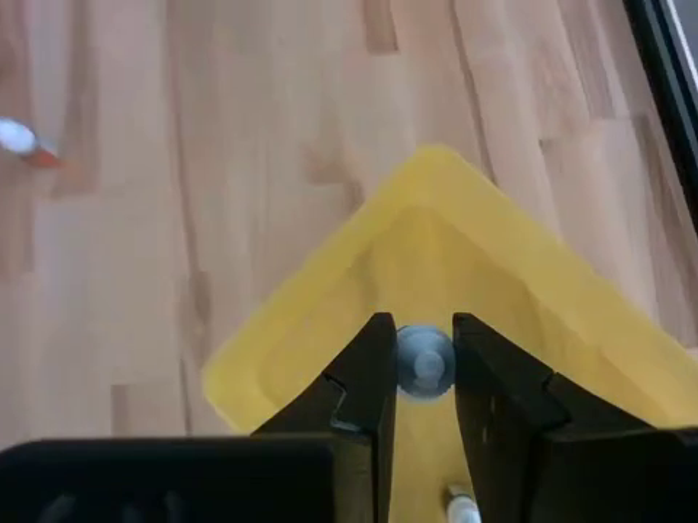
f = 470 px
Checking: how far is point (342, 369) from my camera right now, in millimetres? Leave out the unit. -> 77
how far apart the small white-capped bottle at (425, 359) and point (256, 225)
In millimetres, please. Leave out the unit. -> 246
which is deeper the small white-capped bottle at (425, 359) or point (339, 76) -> point (339, 76)
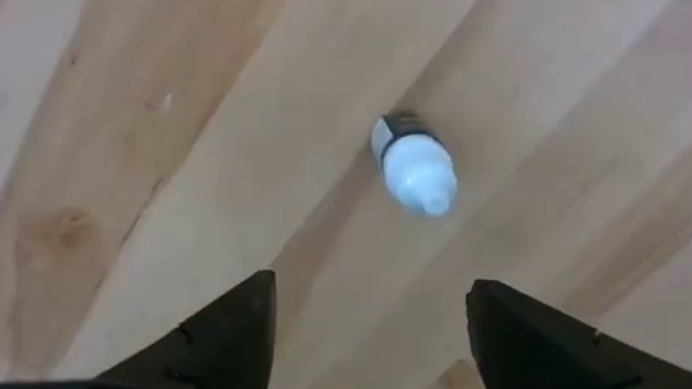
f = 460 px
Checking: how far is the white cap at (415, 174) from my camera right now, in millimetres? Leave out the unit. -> 109
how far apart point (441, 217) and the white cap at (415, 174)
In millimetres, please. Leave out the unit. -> 55
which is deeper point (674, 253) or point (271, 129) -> point (674, 253)
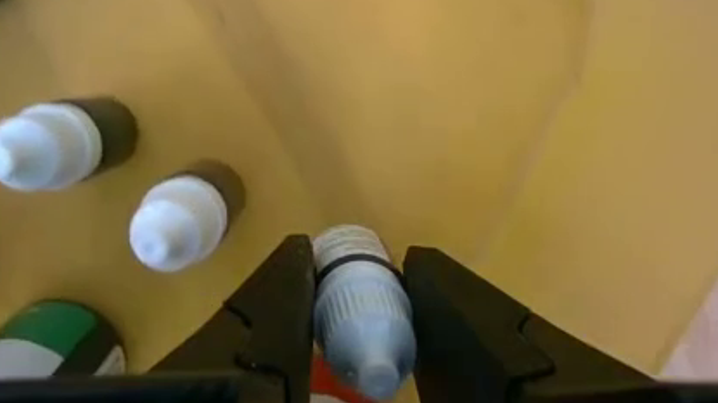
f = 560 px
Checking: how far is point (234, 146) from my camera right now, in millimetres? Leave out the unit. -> 143
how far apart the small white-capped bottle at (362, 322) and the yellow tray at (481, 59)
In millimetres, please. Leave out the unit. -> 83
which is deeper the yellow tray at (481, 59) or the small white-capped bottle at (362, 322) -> yellow tray
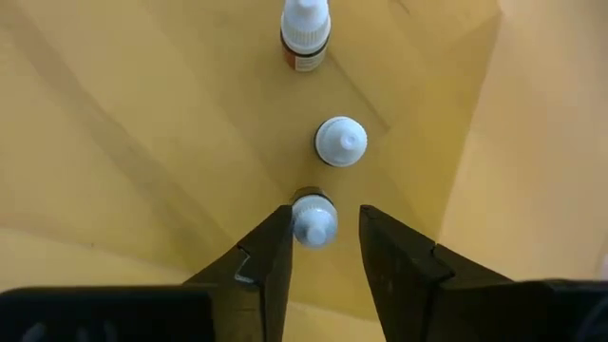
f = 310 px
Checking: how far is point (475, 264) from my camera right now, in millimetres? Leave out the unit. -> 66
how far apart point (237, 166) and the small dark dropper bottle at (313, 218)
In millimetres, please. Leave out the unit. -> 58
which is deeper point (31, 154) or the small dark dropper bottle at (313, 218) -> point (31, 154)
